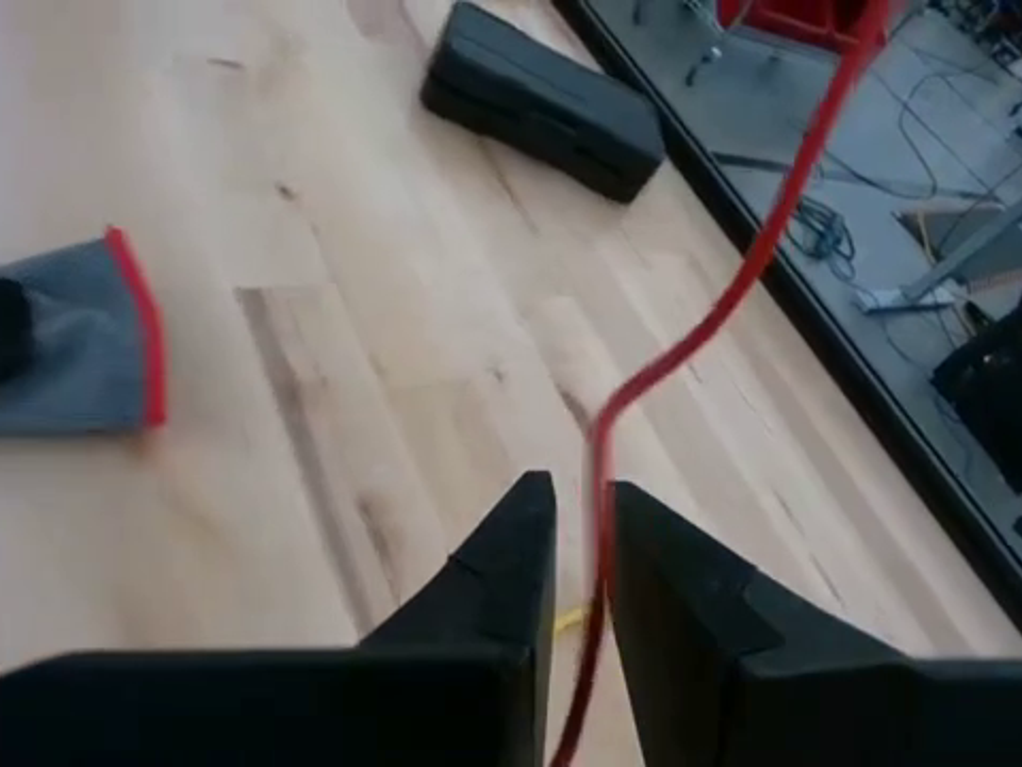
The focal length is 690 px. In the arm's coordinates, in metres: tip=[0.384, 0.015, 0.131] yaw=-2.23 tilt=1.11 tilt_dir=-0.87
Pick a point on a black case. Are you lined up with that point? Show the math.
Black case: pixel (505, 86)
Where the gripper would land if it went straight down: (369, 726)
Gap right in the image: about 0.021 m
Gap up in the image: about 0.343 m
Image right, in the arm's axes = (cos(yaw), sin(yaw)) = (cos(-2.23), sin(-2.23)) = (-0.612, -0.790)
Image up, in the arm's axes = (-sin(yaw), cos(yaw)) = (0.790, -0.612)
Move = gap right * image right + gap up * image up = 0.021 * (-0.612, -0.790) + 0.343 * (0.790, -0.612) = (0.258, -0.227) m
Goal = tip + move = (0.384, 0.015) + (0.258, -0.227) = (0.642, -0.212) m
Distance to move = sqrt(0.258^2 + (-0.227)^2) = 0.344 m
Lined up (within 0.02 m)? 0.344 >= 0.02, so no
